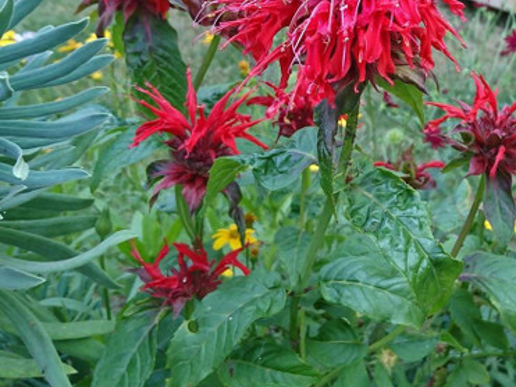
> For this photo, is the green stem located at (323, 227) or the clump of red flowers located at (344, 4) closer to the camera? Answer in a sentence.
Of the green stem located at (323, 227) and the clump of red flowers located at (344, 4), the camera is closer to the clump of red flowers.
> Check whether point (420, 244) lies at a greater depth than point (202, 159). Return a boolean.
False
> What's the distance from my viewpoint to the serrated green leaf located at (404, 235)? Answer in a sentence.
The serrated green leaf located at (404, 235) has a depth from the camera of 378 mm.
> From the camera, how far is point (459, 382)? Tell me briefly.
The camera is separated from point (459, 382) by 483 mm.
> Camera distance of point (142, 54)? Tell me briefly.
The distance between the lens and point (142, 54) is 498 mm.
